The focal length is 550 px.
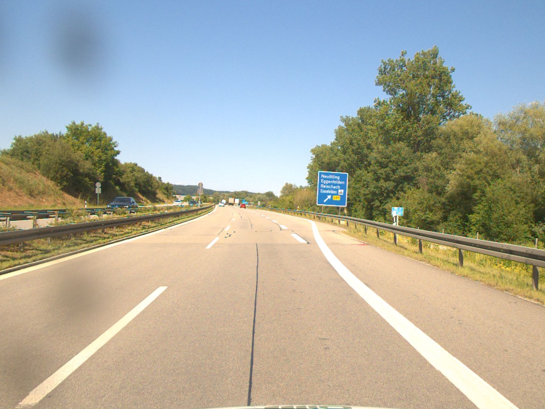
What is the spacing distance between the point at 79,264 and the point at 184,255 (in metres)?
3.40

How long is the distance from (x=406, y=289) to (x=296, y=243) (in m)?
11.4

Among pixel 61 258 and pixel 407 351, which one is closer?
pixel 407 351

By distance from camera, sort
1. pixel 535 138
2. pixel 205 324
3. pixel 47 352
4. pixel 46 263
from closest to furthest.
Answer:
pixel 47 352 < pixel 205 324 < pixel 46 263 < pixel 535 138

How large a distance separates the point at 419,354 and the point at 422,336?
0.81m

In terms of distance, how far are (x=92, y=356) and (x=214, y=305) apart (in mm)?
2958

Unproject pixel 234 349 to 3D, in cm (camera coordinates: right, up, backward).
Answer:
(-40, -147, -586)

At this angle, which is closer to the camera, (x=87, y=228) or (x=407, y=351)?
(x=407, y=351)

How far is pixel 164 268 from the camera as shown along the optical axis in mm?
13353

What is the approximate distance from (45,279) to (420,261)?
9.39m

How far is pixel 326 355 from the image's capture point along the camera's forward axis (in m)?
5.66

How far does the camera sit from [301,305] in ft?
27.9

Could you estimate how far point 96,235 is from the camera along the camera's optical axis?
2187cm

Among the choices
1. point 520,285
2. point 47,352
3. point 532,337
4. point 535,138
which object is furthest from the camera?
point 535,138

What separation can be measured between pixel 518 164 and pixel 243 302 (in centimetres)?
5732

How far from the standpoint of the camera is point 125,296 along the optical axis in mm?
9220

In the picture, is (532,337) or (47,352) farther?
(532,337)

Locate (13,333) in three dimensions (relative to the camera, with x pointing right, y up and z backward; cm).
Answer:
(-313, -148, -669)

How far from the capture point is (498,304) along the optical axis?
8.53 m

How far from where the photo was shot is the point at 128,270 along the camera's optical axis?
508 inches

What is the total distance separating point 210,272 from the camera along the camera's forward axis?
12.4m

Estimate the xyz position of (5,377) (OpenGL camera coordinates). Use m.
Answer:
(-2.39, -1.47, -4.96)

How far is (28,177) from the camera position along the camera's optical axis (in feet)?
240
